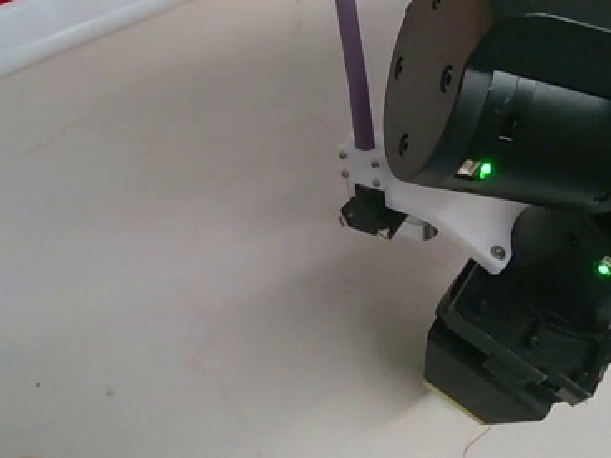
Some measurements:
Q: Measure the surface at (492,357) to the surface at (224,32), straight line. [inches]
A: 10.5 inches.
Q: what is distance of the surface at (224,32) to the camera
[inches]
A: 16.2 inches.
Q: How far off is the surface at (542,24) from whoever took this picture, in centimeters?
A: 12.8 centimeters.
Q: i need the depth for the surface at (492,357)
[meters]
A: 0.243 meters.
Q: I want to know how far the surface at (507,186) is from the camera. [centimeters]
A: 16.0 centimeters.
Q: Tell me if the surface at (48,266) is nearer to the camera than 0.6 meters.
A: Yep.
